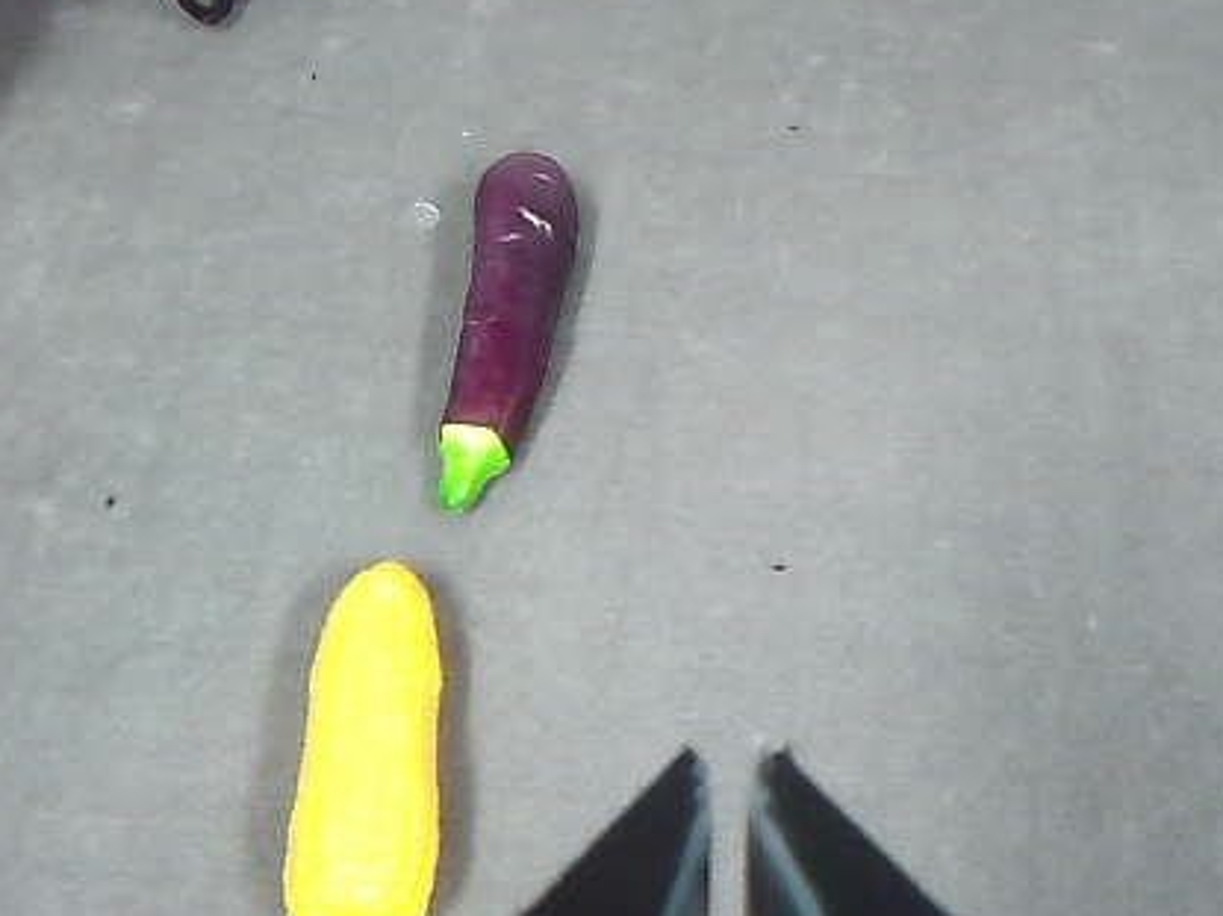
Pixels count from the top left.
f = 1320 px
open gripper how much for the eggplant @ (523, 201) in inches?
Measured across, the eggplant @ (523, 201) comes to 1.3 inches.

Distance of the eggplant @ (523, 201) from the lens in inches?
The eggplant @ (523, 201) appears at a camera distance of 20.9 inches.

